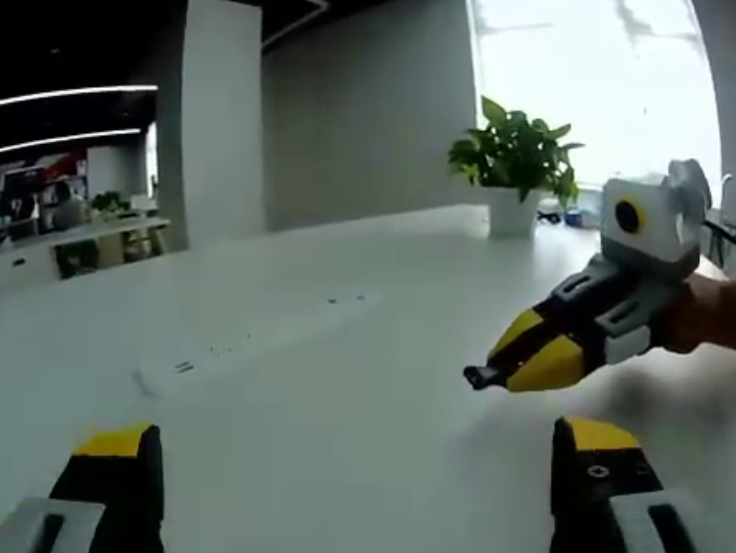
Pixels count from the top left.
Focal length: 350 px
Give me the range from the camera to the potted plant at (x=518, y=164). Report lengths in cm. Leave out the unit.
75.4
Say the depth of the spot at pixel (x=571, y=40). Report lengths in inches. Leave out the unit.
65.2
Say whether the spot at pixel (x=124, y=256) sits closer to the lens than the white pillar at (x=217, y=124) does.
No.
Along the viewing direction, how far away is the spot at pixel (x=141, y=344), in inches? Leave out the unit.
12.2
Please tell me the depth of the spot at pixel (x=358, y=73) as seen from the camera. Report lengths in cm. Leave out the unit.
265.6
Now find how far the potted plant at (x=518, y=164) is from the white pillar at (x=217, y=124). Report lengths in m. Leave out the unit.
2.234
